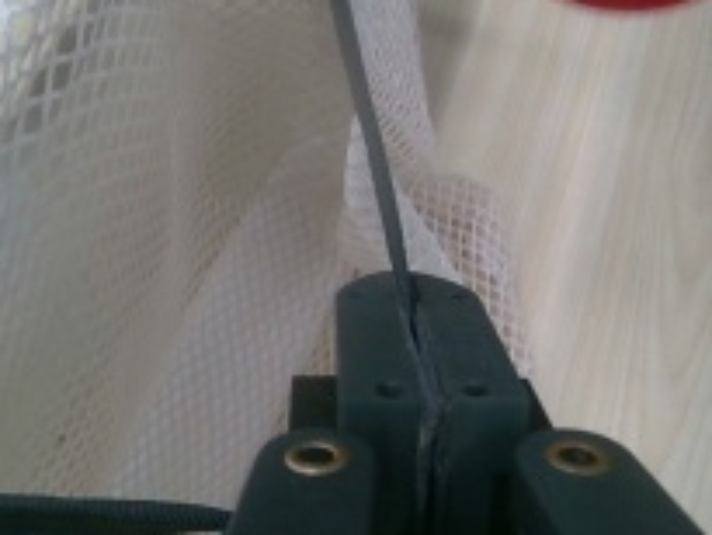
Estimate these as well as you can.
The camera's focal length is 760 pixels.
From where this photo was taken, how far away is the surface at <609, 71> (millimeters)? 371 millimeters
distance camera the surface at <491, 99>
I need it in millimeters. 370 millimeters
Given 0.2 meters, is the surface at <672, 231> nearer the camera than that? Nope
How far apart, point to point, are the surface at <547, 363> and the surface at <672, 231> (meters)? 0.082 meters
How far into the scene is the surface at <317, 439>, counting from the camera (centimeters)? 7.6 centimeters
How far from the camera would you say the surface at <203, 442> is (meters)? 0.280 meters
